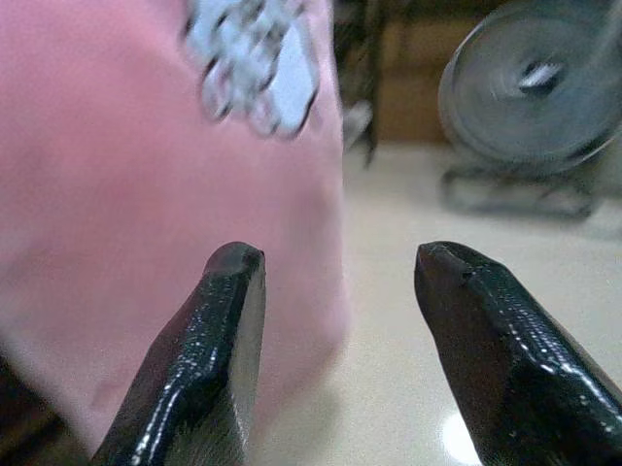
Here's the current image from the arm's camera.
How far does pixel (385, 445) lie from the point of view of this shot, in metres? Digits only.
0.605
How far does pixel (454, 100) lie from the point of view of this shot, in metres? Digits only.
1.037
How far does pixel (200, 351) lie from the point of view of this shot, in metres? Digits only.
0.060
